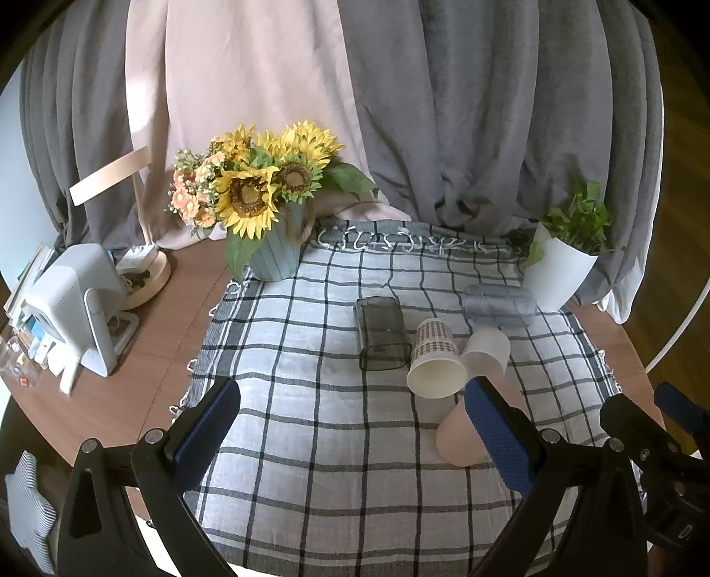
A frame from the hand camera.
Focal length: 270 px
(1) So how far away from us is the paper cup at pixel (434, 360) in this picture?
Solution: Close to 28.8 centimeters.
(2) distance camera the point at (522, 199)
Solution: Around 52.0 centimeters.
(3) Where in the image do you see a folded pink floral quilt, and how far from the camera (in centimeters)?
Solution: This image doesn't seem to have a folded pink floral quilt in it.
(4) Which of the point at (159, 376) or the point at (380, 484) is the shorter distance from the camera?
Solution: The point at (380, 484) is nearer the lens.
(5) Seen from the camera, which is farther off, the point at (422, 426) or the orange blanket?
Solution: I'd need a view that shows the orange blanket, and this one doesn't.
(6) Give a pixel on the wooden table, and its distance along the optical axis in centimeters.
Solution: (133, 391), 30.0 centimeters
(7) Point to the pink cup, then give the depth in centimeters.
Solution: (456, 435), 24.1 centimeters
